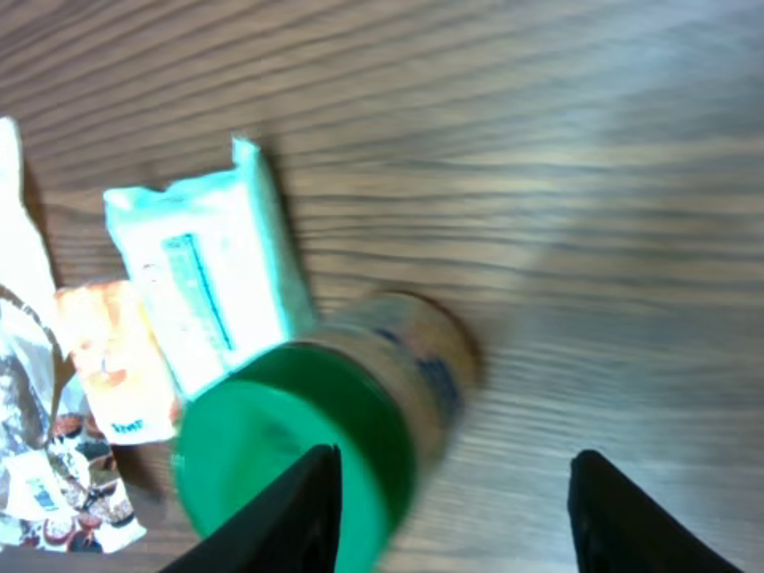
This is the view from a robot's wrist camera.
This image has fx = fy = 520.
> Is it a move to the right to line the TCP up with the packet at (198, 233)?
No
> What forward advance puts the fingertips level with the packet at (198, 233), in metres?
I'd say 0.113 m.
